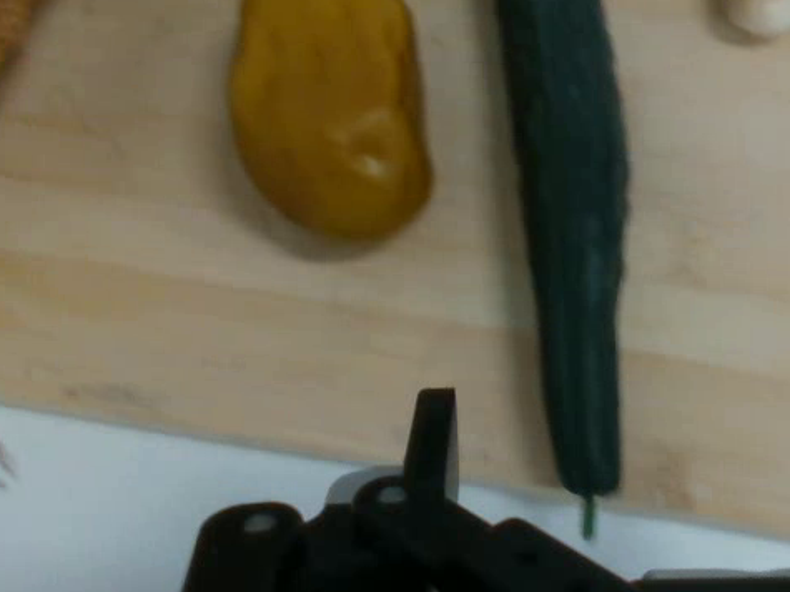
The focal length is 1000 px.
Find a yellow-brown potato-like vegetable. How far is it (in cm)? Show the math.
Location: (323, 77)
Endpoints: (232, 105), (420, 84)
Span in the image = √((420 − 232)² + (105 − 84)²) = 189 px
True span ≈ 5.6 cm
Distance from the camera = focal length × true span ÷ span in the image = 1000 × 5.6 ÷ 189 = 29.6 cm
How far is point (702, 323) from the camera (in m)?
0.32
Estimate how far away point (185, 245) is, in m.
0.32
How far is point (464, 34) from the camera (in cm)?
34.6
